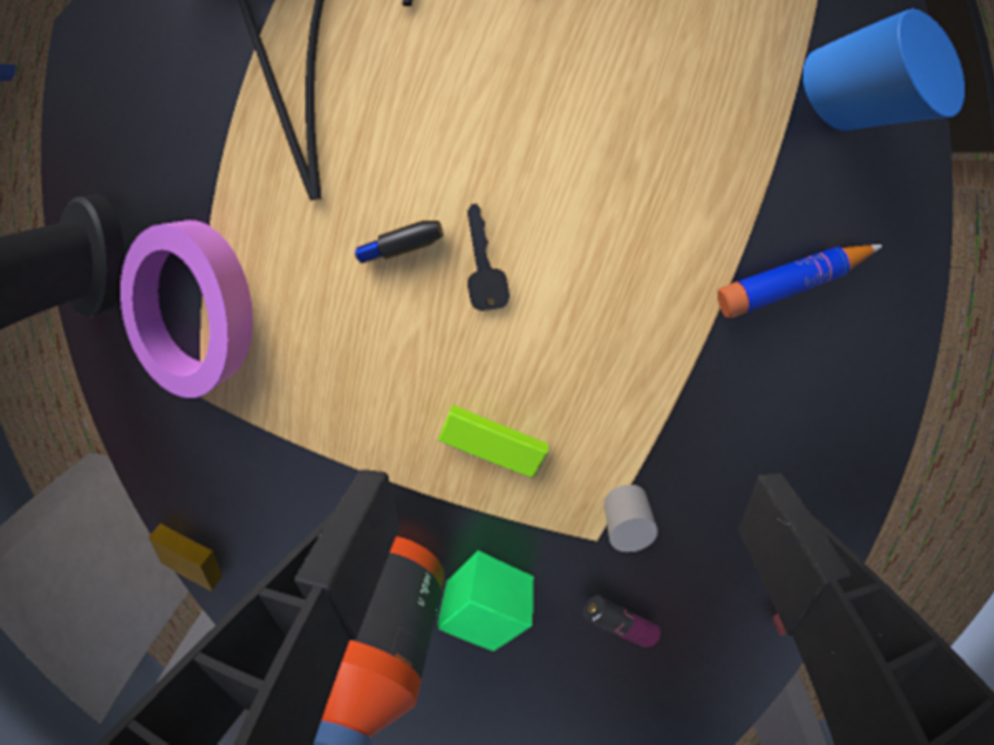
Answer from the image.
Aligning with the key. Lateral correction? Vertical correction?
Left: 3.6 centimetres, up: 3.9 centimetres.
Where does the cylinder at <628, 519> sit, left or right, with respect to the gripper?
Right.
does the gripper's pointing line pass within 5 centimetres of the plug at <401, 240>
No.
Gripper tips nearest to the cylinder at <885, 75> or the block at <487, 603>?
The block.
